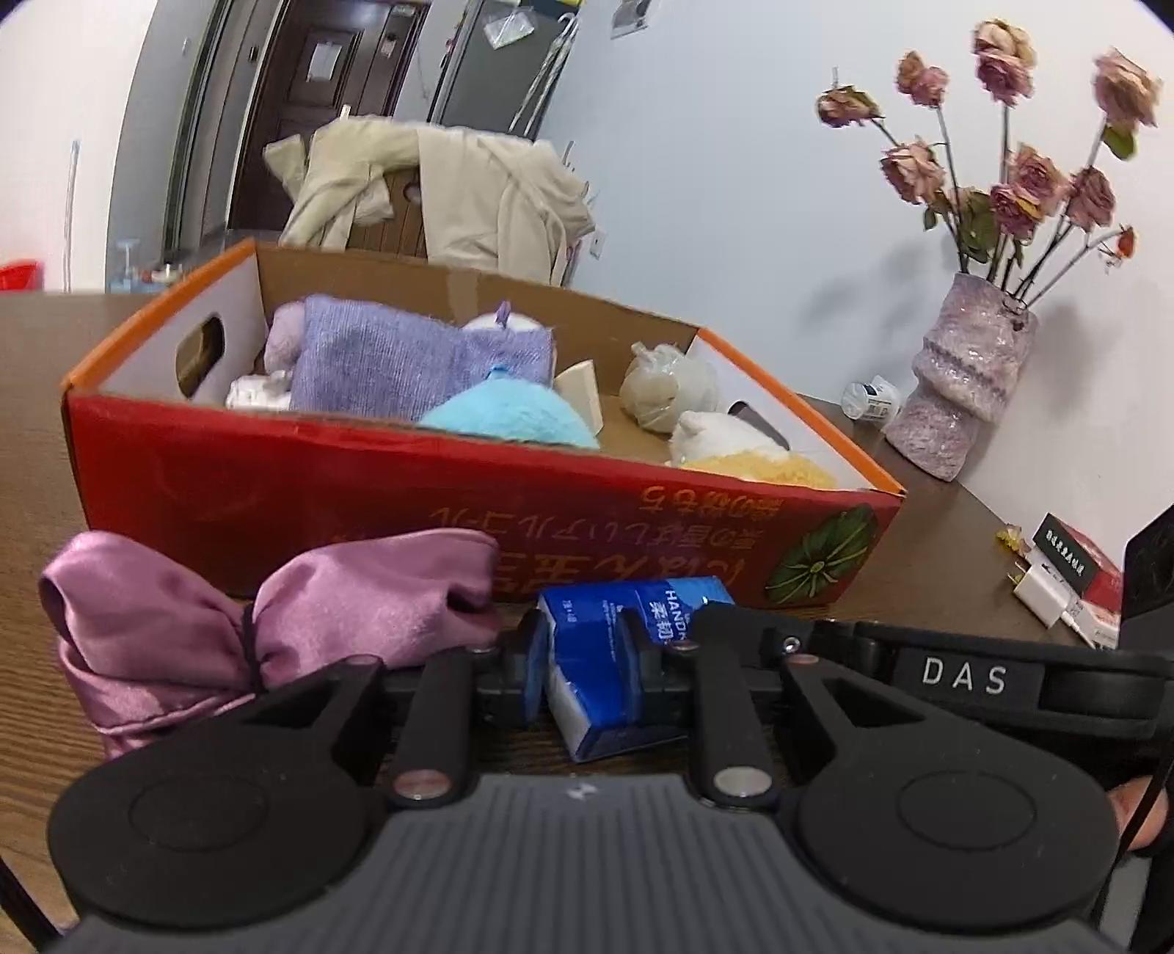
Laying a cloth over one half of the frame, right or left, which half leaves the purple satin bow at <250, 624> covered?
left

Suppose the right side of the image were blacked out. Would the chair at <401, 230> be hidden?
no

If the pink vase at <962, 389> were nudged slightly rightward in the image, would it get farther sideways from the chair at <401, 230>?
yes

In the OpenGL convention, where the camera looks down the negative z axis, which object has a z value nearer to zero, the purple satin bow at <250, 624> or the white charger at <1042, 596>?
the purple satin bow

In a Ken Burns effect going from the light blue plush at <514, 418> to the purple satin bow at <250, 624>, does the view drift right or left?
left

